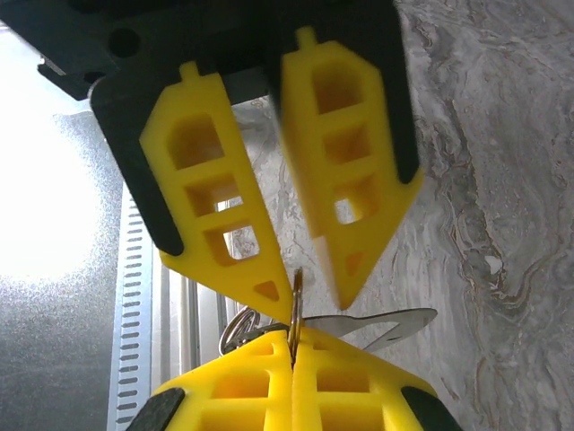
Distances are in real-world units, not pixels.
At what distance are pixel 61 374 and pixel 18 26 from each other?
0.38 m

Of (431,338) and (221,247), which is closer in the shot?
(221,247)

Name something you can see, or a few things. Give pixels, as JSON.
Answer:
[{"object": "keyring", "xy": [295, 305]}]

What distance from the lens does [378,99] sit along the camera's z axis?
7.4 cm

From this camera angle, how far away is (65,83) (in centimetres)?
9.3

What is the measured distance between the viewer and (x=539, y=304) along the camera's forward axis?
0.37 metres

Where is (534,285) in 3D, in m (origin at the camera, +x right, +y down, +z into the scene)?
(0.271, 0.076, 0.381)

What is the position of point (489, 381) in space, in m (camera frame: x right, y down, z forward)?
(0.196, 0.161, 0.339)

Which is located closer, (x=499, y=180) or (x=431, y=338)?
(x=431, y=338)

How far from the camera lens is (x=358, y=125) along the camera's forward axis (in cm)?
7.5

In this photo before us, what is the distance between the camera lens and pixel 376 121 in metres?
0.07

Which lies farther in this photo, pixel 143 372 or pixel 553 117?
pixel 553 117

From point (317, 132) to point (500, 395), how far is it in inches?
14.81

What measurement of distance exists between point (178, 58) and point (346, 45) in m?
0.03

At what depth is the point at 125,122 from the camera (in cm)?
6.9

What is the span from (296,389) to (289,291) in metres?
0.03

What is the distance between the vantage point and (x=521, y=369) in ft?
1.12

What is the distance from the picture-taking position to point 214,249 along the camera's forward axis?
0.08 metres
